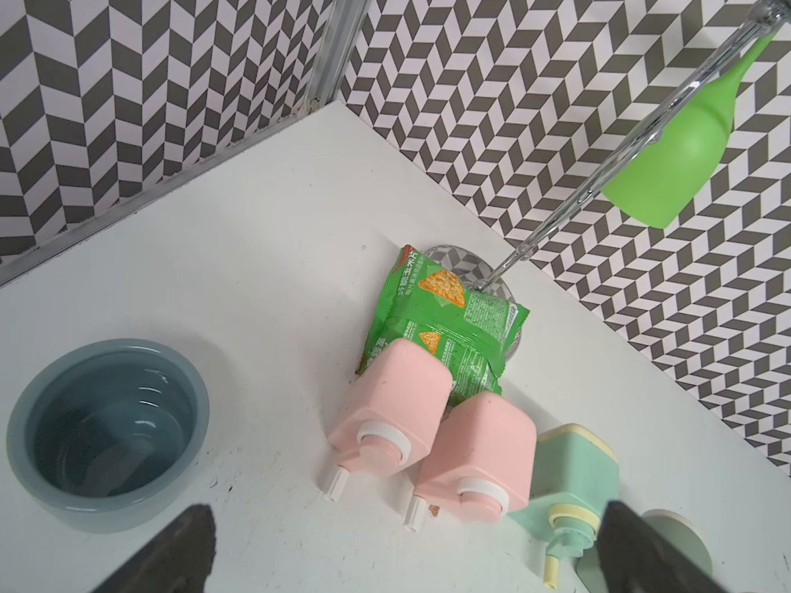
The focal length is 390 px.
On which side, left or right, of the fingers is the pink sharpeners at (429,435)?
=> Right.
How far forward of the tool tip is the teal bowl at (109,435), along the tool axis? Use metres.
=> ~0.106 metres.
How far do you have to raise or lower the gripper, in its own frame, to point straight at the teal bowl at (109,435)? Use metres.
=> 0.085 metres down.
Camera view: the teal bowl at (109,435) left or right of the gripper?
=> Left.
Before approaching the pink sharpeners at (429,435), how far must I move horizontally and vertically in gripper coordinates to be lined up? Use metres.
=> 0.027 metres to the right / 0.102 metres down.
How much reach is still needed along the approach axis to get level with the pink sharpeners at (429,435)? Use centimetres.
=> ~12.4 centimetres.
